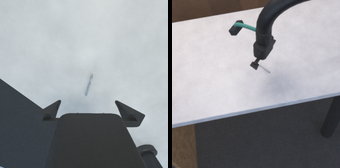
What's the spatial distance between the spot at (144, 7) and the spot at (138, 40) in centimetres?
around 5.5 cm
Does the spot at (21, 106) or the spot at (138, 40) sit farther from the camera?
the spot at (21, 106)
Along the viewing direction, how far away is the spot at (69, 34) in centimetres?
around 16.5 cm
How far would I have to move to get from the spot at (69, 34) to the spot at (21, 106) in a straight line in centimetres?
around 179.1 cm
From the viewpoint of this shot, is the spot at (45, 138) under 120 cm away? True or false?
false
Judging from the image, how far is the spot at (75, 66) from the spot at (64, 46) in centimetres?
around 5.0 cm
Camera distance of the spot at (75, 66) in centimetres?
around 19.5 cm
